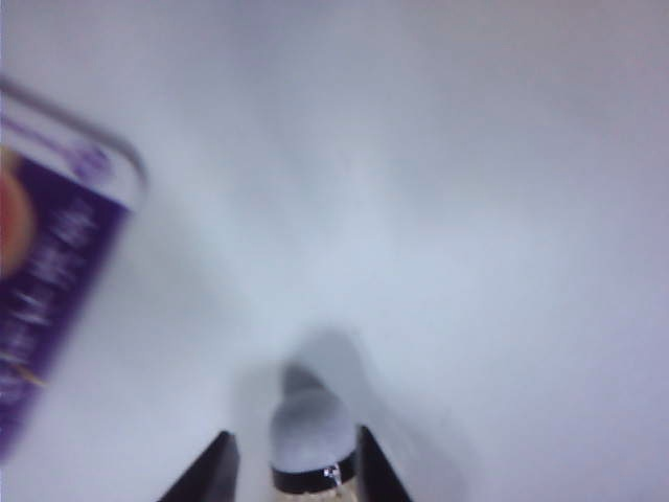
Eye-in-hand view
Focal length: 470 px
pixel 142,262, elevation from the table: 0 centimetres
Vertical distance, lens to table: 15 centimetres
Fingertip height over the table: 6 centimetres
